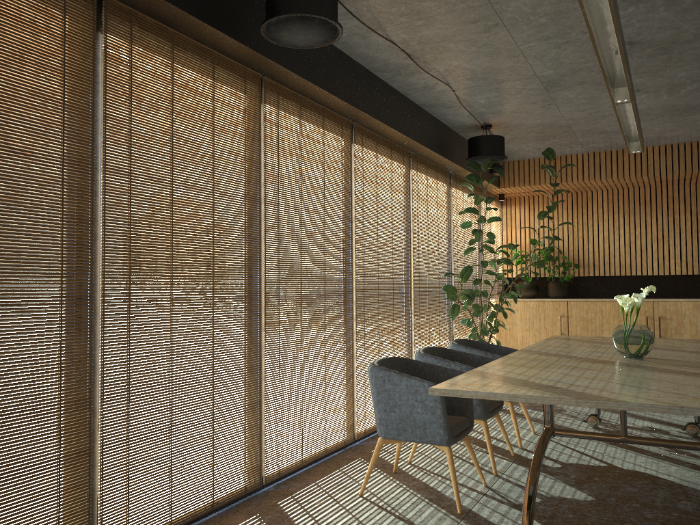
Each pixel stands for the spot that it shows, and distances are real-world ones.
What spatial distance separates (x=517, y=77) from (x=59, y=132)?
434 cm

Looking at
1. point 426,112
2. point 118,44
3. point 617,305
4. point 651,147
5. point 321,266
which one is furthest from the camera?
point 617,305

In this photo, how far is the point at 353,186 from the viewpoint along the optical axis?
5837mm

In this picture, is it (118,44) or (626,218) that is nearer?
(118,44)

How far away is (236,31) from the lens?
390cm

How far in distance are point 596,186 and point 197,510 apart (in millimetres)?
8207

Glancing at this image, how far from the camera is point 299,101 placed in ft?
16.4

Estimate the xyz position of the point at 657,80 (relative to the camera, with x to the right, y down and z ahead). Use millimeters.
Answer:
(3031, -1797, 5980)

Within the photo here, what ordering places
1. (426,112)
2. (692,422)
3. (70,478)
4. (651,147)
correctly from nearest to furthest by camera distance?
(70,478), (692,422), (426,112), (651,147)

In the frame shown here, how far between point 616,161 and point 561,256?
1982mm

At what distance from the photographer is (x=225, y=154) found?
4151 millimetres

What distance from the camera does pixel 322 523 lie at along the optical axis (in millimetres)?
3801

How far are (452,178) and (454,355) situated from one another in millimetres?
3617

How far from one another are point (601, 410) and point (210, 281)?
5294 mm

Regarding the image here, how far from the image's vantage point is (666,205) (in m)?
9.68

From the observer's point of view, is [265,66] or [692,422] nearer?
[265,66]

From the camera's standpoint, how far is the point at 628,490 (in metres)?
4.36

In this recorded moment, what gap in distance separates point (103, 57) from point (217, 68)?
0.95 meters

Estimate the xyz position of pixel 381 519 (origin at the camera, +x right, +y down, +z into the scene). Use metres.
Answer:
(0.20, 1.63, 3.86)

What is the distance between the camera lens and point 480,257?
31.5 feet

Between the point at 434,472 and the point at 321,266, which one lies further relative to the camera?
the point at 321,266

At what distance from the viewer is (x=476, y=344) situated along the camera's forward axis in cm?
632

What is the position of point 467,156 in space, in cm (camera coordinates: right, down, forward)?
(162, -145, 834)
